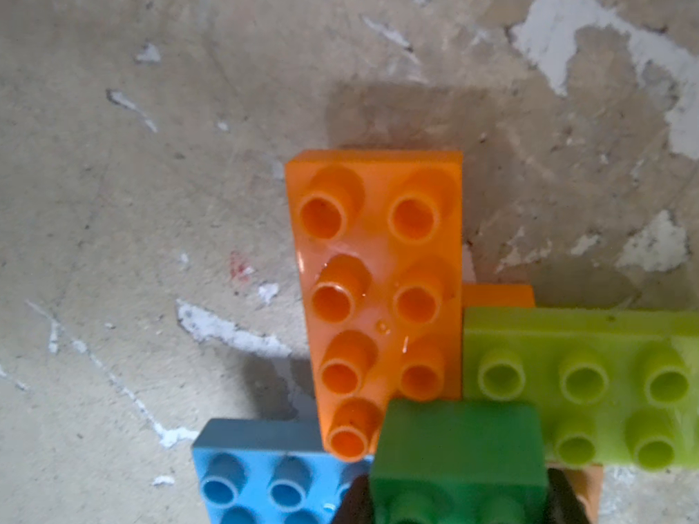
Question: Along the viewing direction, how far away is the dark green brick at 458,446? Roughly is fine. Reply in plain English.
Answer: That's 8cm.

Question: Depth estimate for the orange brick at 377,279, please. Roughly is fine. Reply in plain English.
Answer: I'd say 9cm.

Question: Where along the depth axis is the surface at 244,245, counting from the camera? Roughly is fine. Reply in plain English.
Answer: It's roughly 12cm from the lens.

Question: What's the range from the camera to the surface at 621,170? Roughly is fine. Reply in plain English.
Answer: Somewhere near 9cm.

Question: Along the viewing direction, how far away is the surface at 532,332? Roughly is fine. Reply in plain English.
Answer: Close to 8cm.

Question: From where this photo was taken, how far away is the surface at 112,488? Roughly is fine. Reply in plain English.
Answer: About 17cm from the camera.

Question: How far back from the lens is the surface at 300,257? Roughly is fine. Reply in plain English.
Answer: Close to 9cm.

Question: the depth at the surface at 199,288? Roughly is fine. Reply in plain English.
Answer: Estimated at 13cm.

